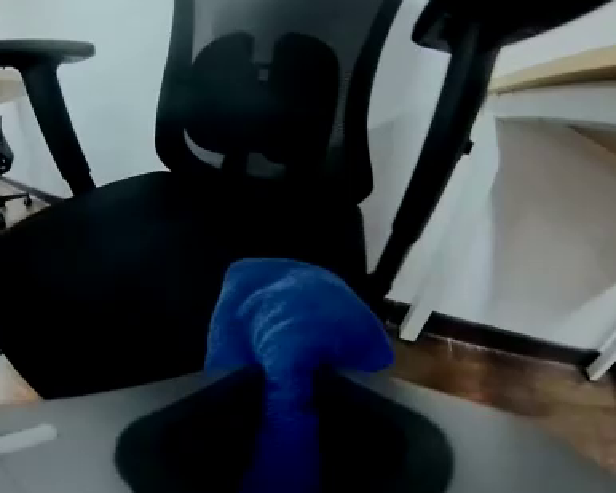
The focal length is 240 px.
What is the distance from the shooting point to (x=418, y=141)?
0.465m

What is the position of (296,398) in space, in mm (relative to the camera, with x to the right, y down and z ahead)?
(-4, 62, 89)

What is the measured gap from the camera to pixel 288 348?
95 mm

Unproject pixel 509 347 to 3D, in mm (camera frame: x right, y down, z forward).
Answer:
(538, 264, 510)

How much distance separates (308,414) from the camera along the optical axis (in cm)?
8.9

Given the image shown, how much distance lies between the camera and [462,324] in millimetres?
542

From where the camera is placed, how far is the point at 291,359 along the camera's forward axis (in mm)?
94

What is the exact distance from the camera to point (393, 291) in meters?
0.580

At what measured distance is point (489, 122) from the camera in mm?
390

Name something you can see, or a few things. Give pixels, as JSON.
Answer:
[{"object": "black chair seat", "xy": [126, 272]}]

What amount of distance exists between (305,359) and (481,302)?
0.606 m

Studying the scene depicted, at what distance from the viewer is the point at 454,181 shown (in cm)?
46.8
